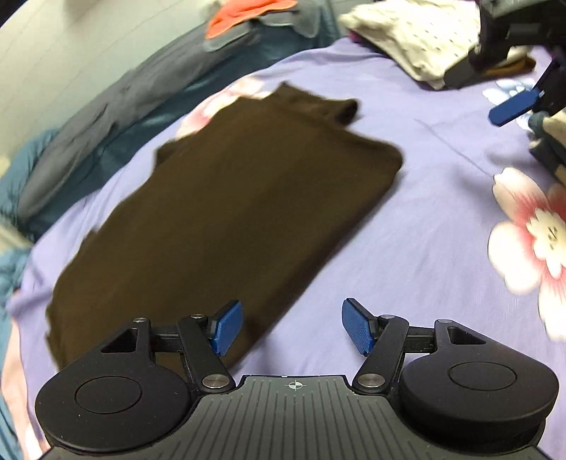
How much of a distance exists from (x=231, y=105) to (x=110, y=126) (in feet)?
1.90

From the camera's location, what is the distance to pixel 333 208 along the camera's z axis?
204mm

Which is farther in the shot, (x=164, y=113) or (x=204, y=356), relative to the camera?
(x=164, y=113)

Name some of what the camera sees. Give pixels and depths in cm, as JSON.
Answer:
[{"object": "brown garment", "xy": [226, 219], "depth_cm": 22.7}, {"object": "purple flowered bed sheet", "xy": [417, 247], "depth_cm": 17.0}]

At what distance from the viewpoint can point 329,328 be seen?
160mm

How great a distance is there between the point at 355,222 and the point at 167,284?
16.5 cm

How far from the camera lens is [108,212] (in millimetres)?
305

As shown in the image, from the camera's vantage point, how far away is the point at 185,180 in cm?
26.9

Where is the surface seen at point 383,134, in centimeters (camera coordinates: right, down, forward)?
(9.0, -10.3, 23.4)

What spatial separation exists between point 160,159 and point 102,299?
19.1 centimetres

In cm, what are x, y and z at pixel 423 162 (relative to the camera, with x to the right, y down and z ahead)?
(11.6, -6.9, 20.6)

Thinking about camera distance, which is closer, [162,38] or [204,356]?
[204,356]

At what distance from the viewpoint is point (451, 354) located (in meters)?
0.06

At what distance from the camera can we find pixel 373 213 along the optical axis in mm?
195

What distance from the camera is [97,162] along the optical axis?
67.9 cm

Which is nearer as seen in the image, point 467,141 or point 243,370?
point 243,370

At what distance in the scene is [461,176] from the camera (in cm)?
18.9

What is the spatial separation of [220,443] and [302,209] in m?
0.19
